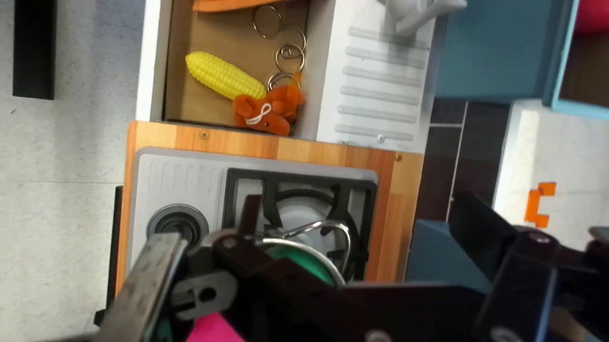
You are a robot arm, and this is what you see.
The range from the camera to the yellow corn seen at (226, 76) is 34 centimetres.
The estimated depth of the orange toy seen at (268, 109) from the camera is 34 centimetres.
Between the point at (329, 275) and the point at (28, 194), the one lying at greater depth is the point at (28, 194).
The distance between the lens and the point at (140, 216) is 29 centimetres.
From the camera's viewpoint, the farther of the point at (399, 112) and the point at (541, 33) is the point at (399, 112).
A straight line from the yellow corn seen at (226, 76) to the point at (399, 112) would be 17 centimetres long.
